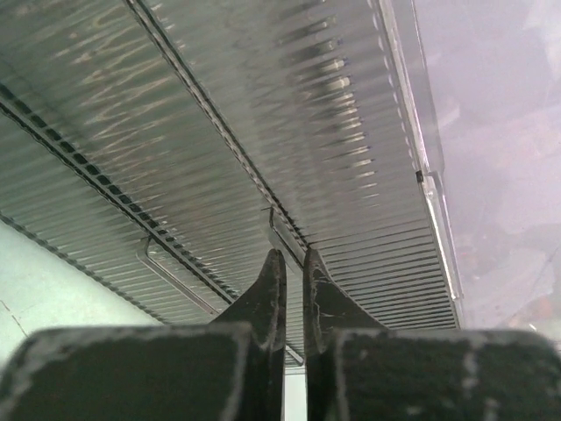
how far away is the spot at (112, 313) from the camera in this shot
Use centimeters.
Answer:
18.8 centimeters.
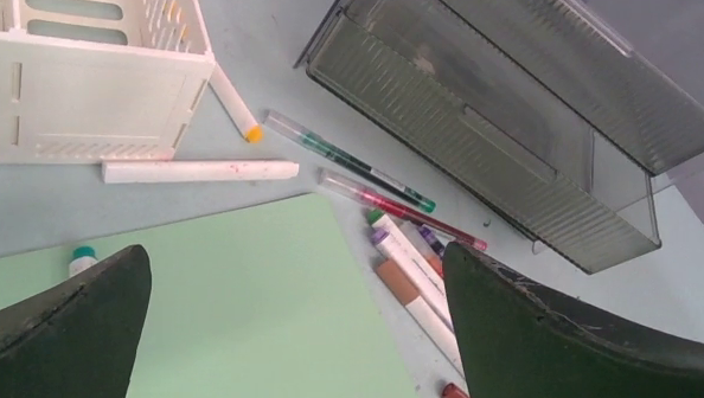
how far away is the spot at (645, 90) from the camera in this shot
Use centimeters.
Answer:
32.5 centimeters.
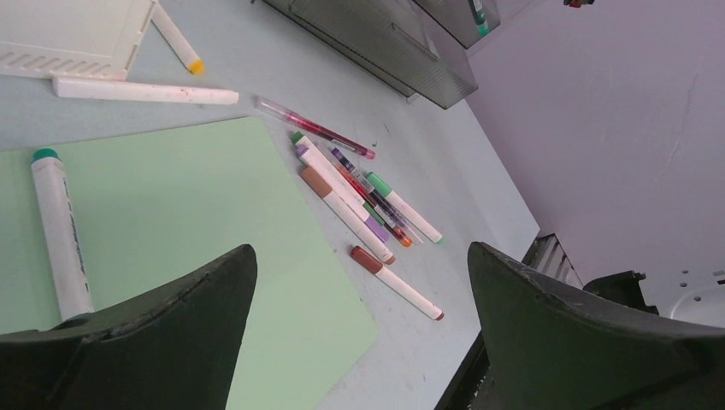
how far away is the spot at (345, 144) from the camera in this shot
Use centimeters.
Answer:
38.8 centimeters.
